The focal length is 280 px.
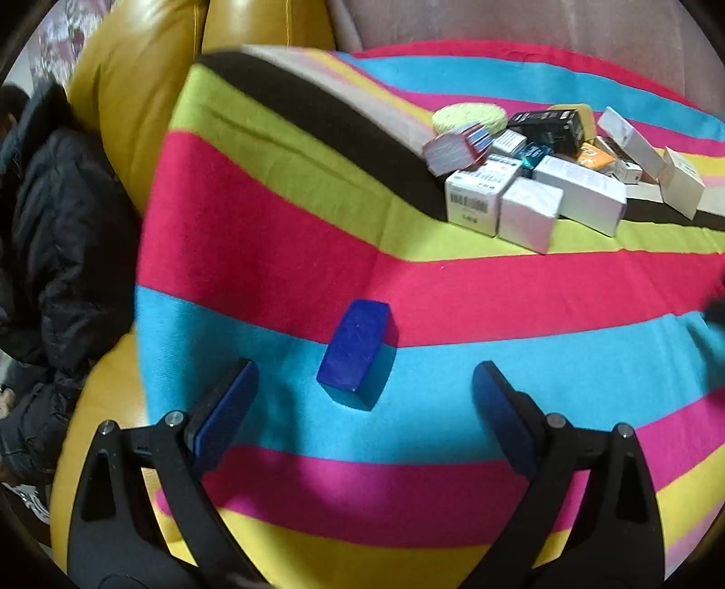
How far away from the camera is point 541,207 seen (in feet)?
0.472

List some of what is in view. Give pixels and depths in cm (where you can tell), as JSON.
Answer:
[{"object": "pale green sponge", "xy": [469, 119]}, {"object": "mustard-yellow leather sofa", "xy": [136, 91]}, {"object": "dark blue block", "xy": [356, 351], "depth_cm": 11.9}, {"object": "dark padded jacket", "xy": [54, 226]}, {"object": "black box", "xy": [549, 130], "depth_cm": 19.2}, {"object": "striped cloth", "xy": [272, 253], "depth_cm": 13.1}]

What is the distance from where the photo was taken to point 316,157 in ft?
0.473

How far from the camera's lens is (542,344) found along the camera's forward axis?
11.6 centimetres

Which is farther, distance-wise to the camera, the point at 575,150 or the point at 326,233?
the point at 575,150

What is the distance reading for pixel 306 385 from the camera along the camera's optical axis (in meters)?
0.133

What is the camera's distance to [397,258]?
17.4 centimetres

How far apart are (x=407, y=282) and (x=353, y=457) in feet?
0.332

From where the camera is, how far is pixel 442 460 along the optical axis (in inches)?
3.86

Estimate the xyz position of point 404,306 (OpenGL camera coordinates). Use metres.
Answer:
(0.024, -0.007, -0.153)

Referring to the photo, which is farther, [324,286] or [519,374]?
[324,286]

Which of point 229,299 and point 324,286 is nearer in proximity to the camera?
point 229,299

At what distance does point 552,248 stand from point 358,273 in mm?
130

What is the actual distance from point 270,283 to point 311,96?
12.0cm

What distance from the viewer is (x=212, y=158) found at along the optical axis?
0.105 m

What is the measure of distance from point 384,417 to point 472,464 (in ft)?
0.149

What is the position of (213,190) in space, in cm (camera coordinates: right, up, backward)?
(-6.6, 4.6, -10.6)

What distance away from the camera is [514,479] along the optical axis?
83mm
